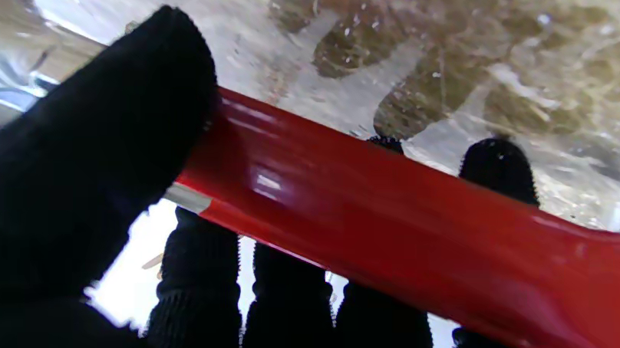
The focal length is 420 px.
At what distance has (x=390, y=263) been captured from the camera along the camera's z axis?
0.307ft

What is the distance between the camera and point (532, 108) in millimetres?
98

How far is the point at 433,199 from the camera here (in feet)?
0.305

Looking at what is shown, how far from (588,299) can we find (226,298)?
3.32 inches

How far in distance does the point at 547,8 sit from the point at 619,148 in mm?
48

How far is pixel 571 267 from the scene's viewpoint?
3.56 inches

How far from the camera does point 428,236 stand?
0.301 ft

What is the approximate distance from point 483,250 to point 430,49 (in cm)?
4.4

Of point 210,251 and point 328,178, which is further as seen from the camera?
point 210,251

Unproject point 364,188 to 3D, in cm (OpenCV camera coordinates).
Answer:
(1.2, 0.3, 9.4)

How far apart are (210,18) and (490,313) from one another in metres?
0.108

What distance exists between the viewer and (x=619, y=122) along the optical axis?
3.46 inches

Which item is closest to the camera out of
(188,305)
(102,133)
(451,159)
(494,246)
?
(102,133)

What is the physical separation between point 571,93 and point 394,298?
56mm

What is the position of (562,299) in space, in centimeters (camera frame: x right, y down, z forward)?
(5.1, 2.5, 9.1)

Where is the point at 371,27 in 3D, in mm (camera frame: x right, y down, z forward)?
(13, -33, 94)

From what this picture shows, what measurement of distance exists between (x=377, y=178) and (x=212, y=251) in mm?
57

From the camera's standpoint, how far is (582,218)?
153 mm

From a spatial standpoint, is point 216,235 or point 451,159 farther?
point 451,159

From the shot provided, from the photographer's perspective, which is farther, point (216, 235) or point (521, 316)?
point (216, 235)

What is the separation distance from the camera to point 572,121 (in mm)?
95

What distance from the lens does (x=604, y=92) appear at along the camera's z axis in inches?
3.19

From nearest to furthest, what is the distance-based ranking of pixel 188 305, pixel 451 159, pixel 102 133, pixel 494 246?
1. pixel 102 133
2. pixel 494 246
3. pixel 188 305
4. pixel 451 159
